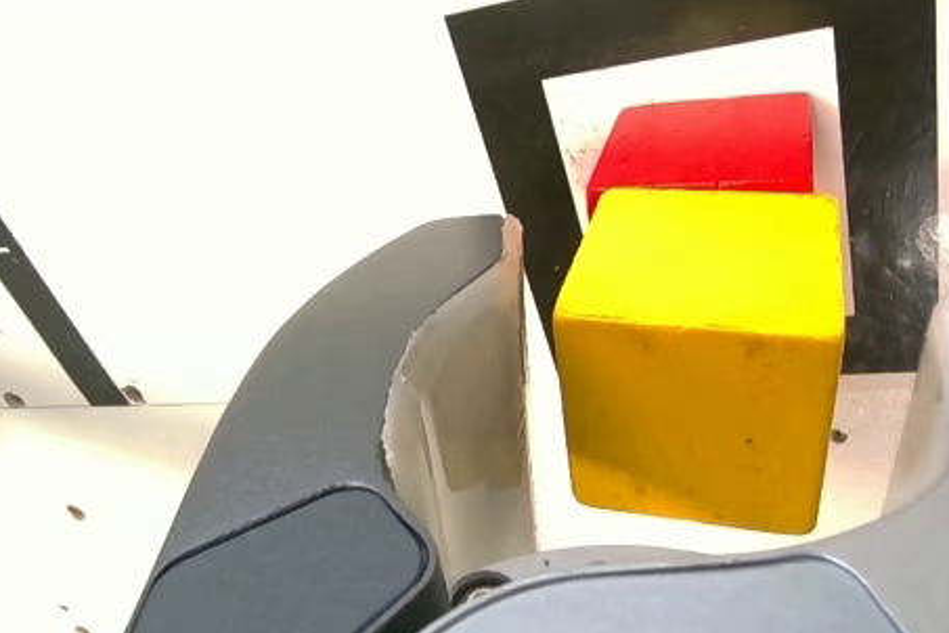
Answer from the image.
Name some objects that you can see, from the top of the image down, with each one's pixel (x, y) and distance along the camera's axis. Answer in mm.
red cube: [742, 143], 155 mm
yellow cube: [700, 334], 111 mm

